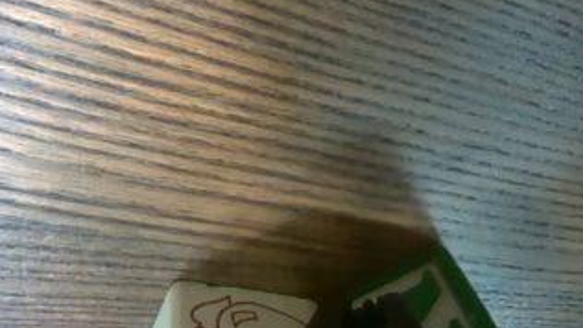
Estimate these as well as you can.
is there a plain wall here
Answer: no
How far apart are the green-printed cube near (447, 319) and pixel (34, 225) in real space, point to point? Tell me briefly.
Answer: Roughly 2.8 inches in a straight line.
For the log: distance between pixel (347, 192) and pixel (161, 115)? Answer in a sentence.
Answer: That's roughly 1.4 inches.
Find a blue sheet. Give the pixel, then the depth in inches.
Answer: I can't spot any blue sheet.
